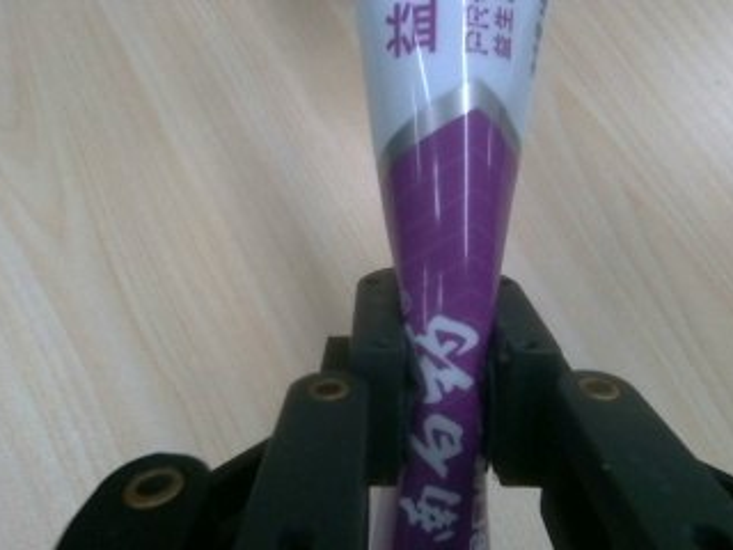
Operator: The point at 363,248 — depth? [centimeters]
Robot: 17.5 cm.
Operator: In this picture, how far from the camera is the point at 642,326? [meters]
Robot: 0.174 m.
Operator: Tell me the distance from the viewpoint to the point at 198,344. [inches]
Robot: 6.5 in.
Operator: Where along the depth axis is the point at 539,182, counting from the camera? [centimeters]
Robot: 18.6 cm.
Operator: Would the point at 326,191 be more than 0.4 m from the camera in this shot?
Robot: No.
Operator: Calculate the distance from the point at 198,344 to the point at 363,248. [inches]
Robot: 2.5 in.
